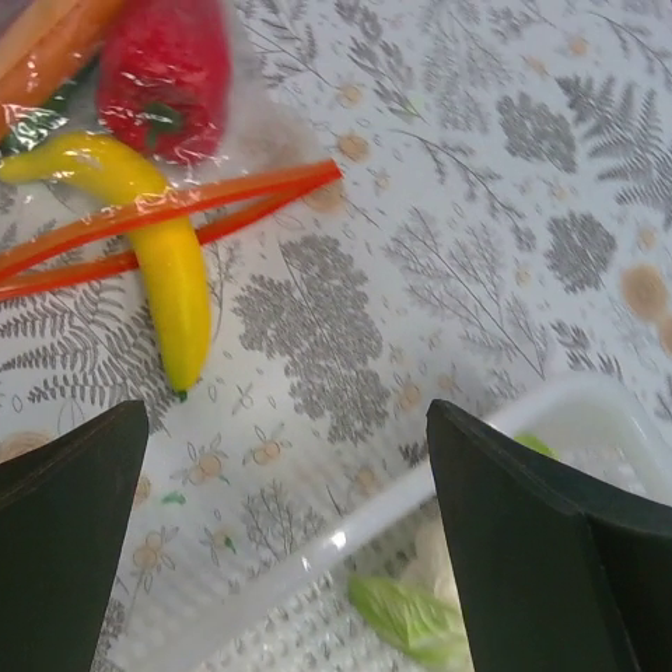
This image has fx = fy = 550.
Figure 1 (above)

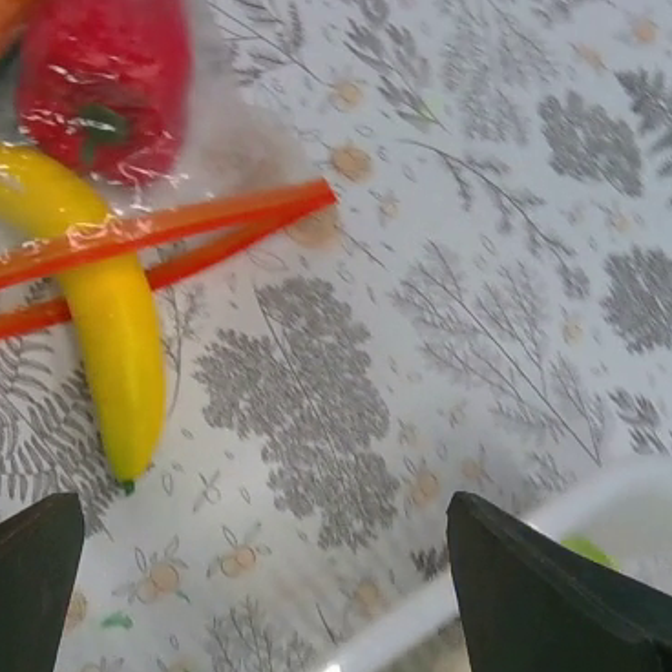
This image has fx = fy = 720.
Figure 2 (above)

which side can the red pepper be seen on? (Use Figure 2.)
Left.
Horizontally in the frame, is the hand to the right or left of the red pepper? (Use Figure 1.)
Right.
